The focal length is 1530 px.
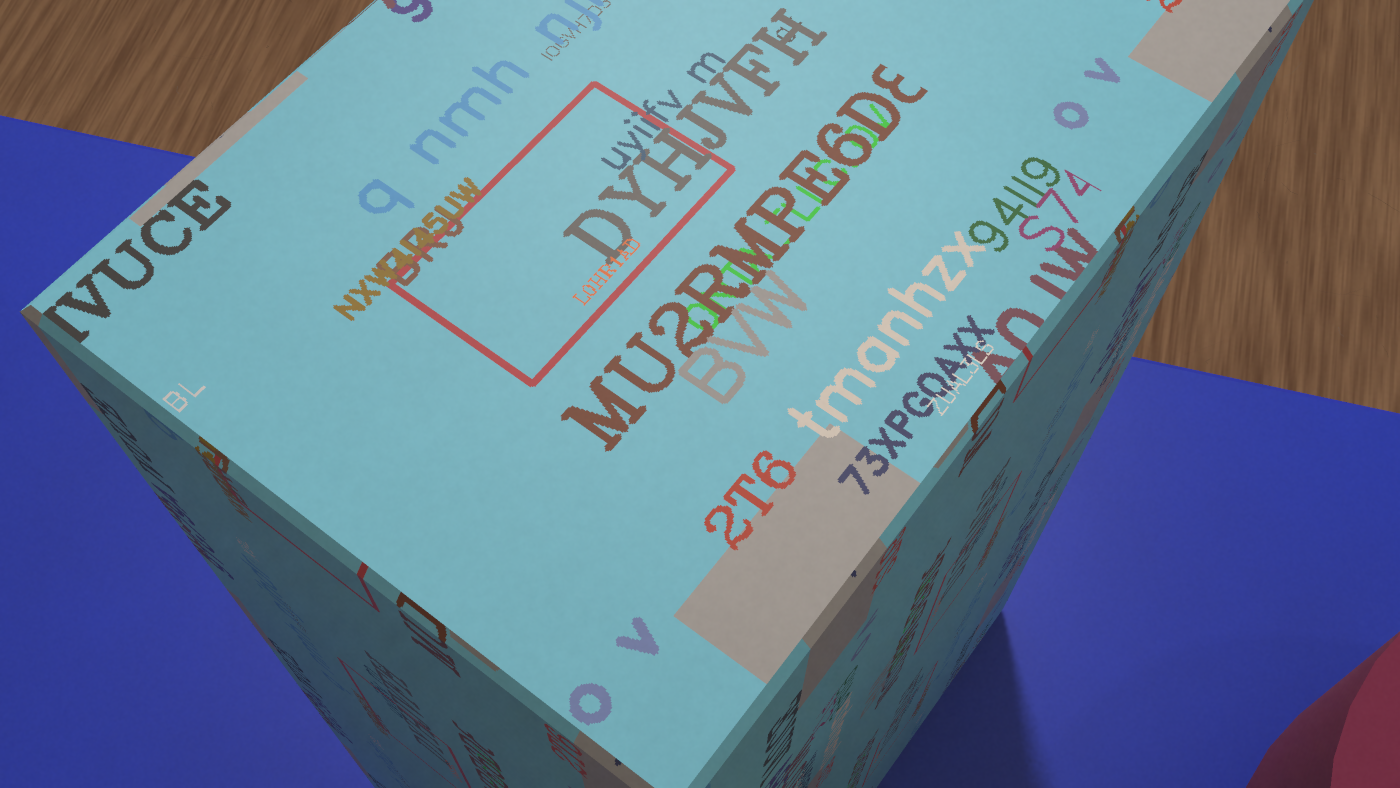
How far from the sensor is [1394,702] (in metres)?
0.23

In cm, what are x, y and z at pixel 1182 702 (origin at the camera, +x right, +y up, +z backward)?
(8.6, -5.5, -27.4)

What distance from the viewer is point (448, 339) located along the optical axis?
0.12 m

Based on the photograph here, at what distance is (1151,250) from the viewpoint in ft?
0.48

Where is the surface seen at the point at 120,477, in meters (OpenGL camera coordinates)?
(-0.111, -0.016, -0.294)

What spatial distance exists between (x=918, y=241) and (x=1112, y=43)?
0.088 ft

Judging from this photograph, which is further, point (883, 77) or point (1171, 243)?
point (1171, 243)

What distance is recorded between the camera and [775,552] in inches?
4.26

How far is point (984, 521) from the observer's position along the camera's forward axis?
158 mm

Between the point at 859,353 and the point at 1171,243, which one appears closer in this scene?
the point at 859,353

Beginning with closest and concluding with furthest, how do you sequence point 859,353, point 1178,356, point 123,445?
point 859,353, point 123,445, point 1178,356

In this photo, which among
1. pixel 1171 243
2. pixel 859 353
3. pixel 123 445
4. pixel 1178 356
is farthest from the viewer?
pixel 1178 356

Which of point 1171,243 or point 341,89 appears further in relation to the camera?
point 1171,243

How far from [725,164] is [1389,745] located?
6.10 inches

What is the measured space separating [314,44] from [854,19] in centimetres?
120.0

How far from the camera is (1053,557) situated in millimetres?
287

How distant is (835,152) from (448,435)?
0.129ft

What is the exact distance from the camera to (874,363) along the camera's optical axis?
115mm

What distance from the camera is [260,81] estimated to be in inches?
48.75

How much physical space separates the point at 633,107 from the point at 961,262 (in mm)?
30

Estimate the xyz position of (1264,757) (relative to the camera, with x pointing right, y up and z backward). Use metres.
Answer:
(0.099, -0.064, -0.268)

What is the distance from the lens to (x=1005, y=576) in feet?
0.77

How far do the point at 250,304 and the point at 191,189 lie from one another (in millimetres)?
12
